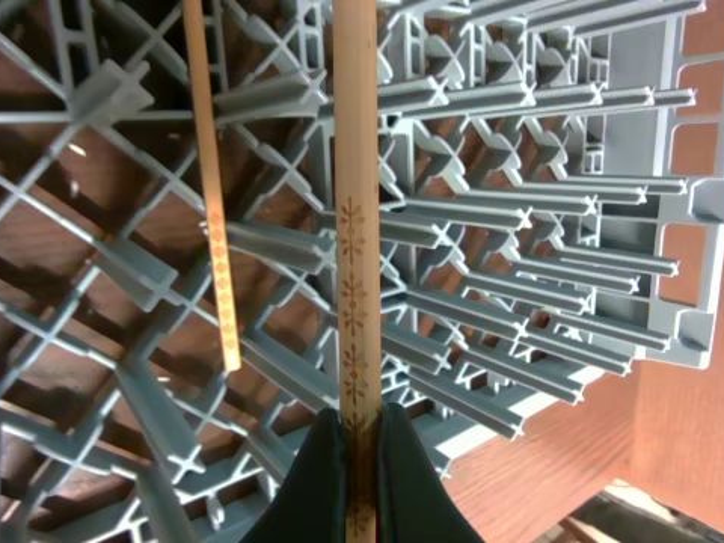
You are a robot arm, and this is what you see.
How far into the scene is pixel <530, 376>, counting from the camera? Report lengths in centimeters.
29.6 centimeters
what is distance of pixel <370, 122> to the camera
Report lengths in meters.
0.083 meters
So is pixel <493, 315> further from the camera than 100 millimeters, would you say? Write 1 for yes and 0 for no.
1
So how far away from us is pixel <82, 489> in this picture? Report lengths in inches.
8.4 inches
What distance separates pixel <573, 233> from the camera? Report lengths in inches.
15.0 inches
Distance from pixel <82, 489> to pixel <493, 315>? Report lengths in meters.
0.205 meters
